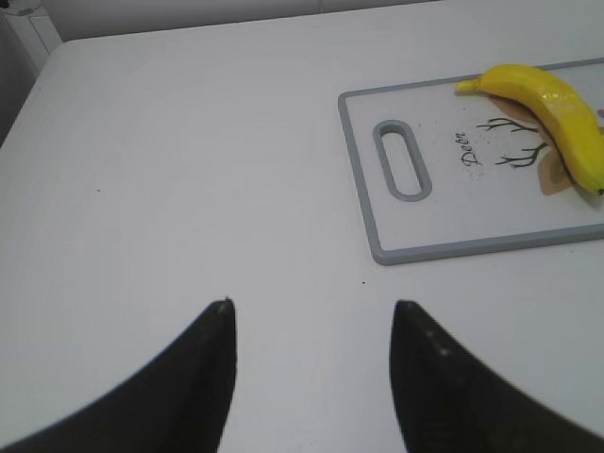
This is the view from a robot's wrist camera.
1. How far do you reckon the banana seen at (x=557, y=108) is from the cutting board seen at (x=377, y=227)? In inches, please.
~8.1 inches
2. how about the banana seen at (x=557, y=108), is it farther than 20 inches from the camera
no
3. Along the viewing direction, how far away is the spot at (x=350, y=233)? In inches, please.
~16.2 inches
